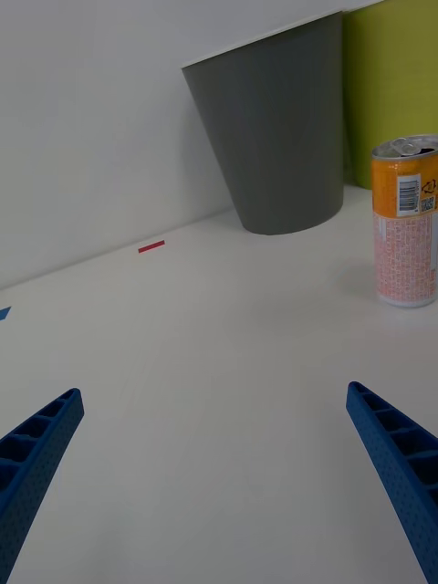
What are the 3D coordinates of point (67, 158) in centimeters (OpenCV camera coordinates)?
(-22.8, -20.5, 54.0)

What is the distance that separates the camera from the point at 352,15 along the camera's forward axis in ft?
1.361

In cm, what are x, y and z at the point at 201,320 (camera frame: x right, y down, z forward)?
(-1.7, 2.8, 37.5)

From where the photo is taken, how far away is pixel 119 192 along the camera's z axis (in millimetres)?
579

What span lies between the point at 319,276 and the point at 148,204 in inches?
13.32

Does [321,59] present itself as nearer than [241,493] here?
No

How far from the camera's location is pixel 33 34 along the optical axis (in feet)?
1.519

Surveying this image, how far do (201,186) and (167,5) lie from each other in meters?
0.247

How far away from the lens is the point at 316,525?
18.9 centimetres

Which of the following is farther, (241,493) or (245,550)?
(241,493)

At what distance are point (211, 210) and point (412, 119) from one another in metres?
0.323

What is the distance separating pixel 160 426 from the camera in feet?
0.896

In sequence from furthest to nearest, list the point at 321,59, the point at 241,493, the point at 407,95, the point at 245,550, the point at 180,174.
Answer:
the point at 180,174
the point at 407,95
the point at 321,59
the point at 241,493
the point at 245,550

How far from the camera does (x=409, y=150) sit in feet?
0.842

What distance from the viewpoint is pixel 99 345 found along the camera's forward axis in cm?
38.8

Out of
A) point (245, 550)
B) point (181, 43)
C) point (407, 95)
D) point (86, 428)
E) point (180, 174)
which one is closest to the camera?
point (245, 550)

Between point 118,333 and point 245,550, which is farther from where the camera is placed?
point 118,333

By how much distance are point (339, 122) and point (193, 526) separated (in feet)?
1.508

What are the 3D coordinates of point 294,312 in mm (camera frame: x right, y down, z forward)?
(74, 18, 346)

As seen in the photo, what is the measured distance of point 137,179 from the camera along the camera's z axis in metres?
0.576

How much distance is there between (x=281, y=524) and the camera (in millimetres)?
194

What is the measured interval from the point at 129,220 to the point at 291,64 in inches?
13.60

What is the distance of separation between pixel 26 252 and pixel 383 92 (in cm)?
57.8
